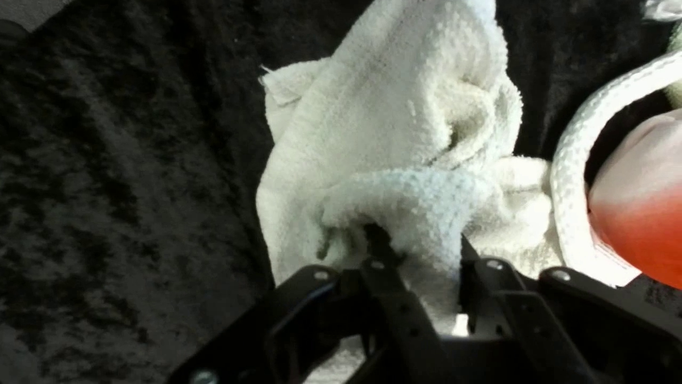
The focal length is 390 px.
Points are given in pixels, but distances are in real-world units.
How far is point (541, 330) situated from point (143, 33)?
0.170 meters

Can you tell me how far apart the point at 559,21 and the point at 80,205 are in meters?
0.227

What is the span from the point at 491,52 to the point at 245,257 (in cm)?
13.7

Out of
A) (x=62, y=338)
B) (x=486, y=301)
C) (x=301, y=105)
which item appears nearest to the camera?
(x=486, y=301)

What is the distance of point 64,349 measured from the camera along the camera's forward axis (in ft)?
0.613

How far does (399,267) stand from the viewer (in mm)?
135

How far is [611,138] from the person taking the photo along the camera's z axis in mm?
194

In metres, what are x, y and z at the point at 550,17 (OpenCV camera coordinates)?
(0.092, -0.078, 0.174)

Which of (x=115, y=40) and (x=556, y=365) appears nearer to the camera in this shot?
(x=556, y=365)

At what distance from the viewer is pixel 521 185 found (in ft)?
0.606

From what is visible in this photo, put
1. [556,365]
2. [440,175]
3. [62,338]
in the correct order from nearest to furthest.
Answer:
[556,365]
[440,175]
[62,338]

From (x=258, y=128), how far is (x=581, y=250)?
15.6 centimetres

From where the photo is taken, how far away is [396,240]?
136mm

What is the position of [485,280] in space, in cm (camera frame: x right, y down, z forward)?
(4.4, 2.7, 12.0)

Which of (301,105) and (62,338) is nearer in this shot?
(301,105)

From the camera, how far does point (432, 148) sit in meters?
0.144

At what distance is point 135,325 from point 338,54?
157mm

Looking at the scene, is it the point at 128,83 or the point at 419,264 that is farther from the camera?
the point at 128,83

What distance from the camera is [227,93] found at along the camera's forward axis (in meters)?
0.166

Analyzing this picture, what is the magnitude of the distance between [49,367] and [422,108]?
0.210 m

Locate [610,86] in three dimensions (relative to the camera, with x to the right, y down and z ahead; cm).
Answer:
(12.6, -5.1, 18.3)

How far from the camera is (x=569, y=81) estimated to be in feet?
0.600

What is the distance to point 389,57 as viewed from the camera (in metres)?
0.146
